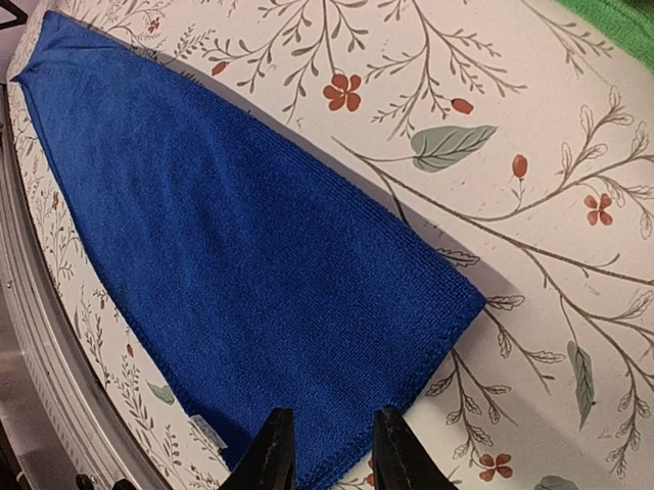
Prompt: Distance of the point at (x=69, y=38) from the lens (inches)? Round it.
Response: Approx. 11in.

Prompt: How far from the camera would you say the point at (x=124, y=323) is (inches)? Round it.
Response: Approx. 8in.

Prompt: The point at (x=516, y=205) and the point at (x=169, y=50): distance (inches)? Round it.
Response: Approx. 9in.

Prompt: depth from camera for the point at (x=599, y=38)
Use inches. Round it.
Response: Approx. 4in.

Prompt: What's the distance to the point at (x=586, y=250) from the camera position (inches)? Round it.
Response: Approx. 4in.

Prompt: For the point at (x=169, y=50) and the point at (x=516, y=205), which is farther from the camera?
Response: The point at (x=169, y=50).

Prompt: please estimate depth for the point at (x=53, y=288)
Use inches. Round it.
Response: Approx. 11in.

Prompt: Please give distance of the point at (x=599, y=38) from the point at (x=69, y=38). Use inches. Round it.
Response: Approx. 18in.

